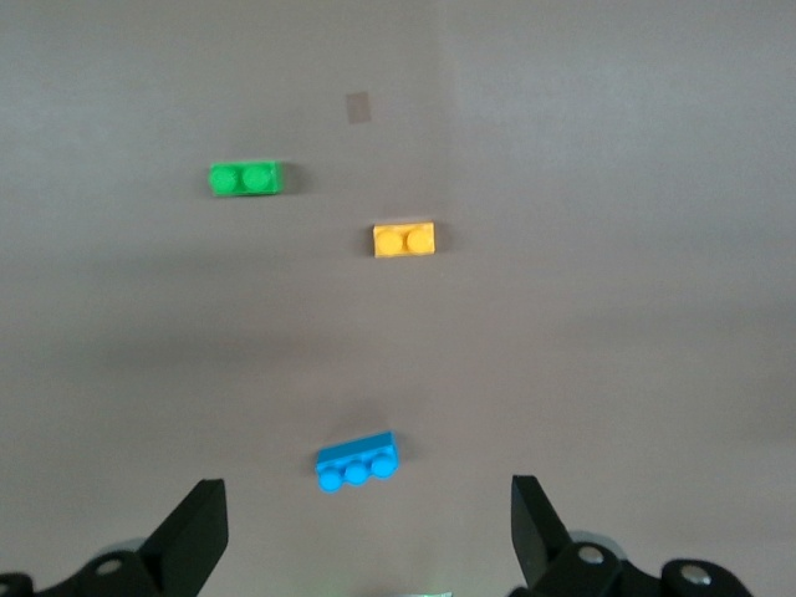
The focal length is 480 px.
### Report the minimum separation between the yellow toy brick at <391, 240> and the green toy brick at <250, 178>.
103 mm

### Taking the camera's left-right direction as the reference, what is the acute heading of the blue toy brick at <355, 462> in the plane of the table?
15 degrees

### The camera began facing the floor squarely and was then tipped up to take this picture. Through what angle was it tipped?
15 degrees

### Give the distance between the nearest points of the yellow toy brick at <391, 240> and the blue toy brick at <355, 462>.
223 mm

